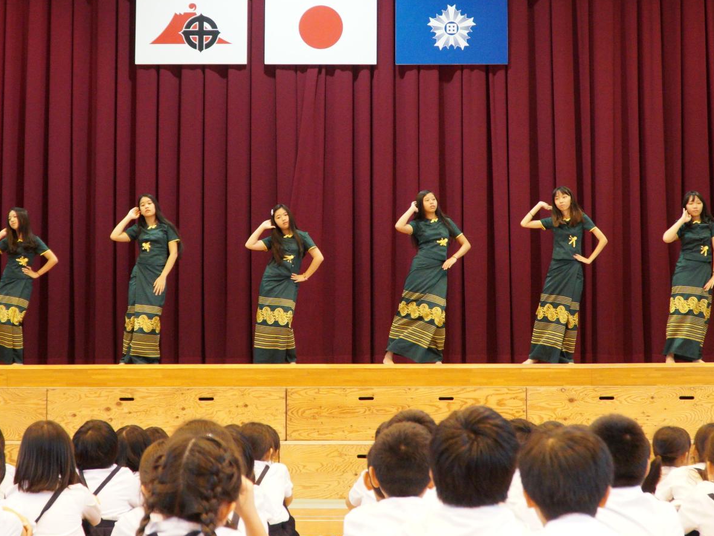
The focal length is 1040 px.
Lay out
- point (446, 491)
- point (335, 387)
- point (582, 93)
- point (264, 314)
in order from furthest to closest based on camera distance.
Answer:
point (582, 93) > point (264, 314) > point (335, 387) > point (446, 491)

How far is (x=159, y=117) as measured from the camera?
9.03 meters

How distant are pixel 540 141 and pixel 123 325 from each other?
154 inches

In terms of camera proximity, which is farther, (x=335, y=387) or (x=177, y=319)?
(x=177, y=319)

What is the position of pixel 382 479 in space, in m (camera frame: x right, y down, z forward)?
(0.06, 0.49, 2.42)

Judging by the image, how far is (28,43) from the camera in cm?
908

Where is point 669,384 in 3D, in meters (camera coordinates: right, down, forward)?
(1.94, 0.73, 6.47)

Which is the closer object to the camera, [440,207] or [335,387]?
[335,387]

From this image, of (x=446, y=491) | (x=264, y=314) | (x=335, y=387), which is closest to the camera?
(x=446, y=491)

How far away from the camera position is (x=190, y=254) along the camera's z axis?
8.95 meters

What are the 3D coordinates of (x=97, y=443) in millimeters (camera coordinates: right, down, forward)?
(-879, 593, 3572)

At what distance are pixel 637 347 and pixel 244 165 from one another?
12.1 feet

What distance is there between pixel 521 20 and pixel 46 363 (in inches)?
198

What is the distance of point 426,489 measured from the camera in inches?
98.2

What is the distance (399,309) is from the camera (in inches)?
303

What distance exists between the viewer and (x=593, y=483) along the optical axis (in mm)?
1811

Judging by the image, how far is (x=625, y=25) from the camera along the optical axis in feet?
29.5

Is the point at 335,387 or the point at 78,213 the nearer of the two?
the point at 335,387

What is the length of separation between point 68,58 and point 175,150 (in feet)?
4.02

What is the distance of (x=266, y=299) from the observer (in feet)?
24.9

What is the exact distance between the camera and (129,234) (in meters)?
7.78

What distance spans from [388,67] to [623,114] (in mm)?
2089

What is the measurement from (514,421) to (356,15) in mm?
6107
